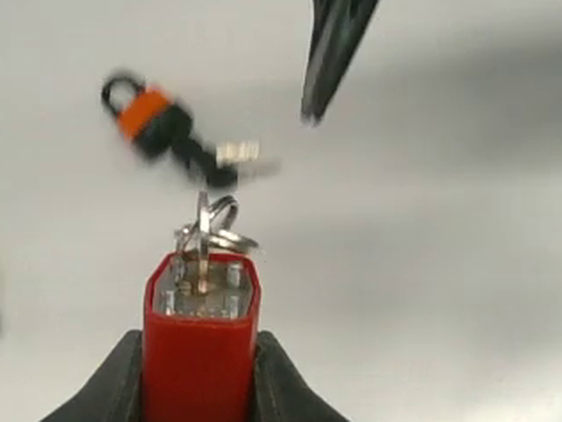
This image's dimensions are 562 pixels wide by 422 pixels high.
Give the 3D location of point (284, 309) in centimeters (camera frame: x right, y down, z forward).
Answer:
(0.2, 6.4, 44.7)

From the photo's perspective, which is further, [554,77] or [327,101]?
[554,77]

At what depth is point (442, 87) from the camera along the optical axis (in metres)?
0.490

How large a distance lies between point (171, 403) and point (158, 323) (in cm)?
1.4

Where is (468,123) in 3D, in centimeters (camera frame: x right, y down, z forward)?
(12.4, -5.8, 47.7)

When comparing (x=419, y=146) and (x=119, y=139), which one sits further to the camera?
(x=119, y=139)

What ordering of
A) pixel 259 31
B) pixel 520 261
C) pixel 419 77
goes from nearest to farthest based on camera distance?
pixel 520 261 < pixel 419 77 < pixel 259 31

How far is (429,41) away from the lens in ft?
1.660

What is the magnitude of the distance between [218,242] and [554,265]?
35.9 centimetres

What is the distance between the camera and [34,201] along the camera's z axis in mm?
509

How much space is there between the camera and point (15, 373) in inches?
18.08

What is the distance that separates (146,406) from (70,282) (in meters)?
0.392

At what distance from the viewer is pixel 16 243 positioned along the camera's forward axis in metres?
0.498

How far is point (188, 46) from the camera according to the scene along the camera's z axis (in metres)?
0.540

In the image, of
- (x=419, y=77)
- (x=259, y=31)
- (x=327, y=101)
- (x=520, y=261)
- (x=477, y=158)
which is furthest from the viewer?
(x=259, y=31)

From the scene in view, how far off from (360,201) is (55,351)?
23.2cm

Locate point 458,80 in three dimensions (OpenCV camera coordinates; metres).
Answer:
(0.120, -0.088, 0.490)

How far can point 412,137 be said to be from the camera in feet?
1.573

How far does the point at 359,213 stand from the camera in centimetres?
46.4

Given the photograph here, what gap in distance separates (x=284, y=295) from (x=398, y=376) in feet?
0.287

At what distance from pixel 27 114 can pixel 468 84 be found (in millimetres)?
334

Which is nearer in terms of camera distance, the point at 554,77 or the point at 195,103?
the point at 554,77

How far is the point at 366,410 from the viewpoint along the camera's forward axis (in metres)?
0.414
